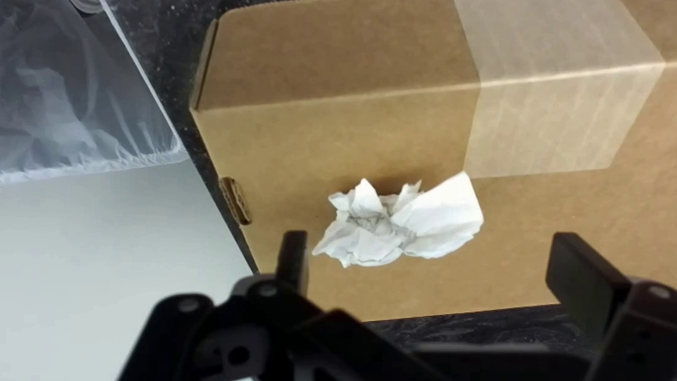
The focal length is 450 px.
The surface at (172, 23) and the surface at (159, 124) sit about 31.5 cm from each other.
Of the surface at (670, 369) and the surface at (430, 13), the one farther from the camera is the surface at (430, 13).
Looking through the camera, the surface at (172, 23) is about 24.6 cm away.
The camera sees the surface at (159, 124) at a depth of 53.7 cm.
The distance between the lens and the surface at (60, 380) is 61.2 cm.
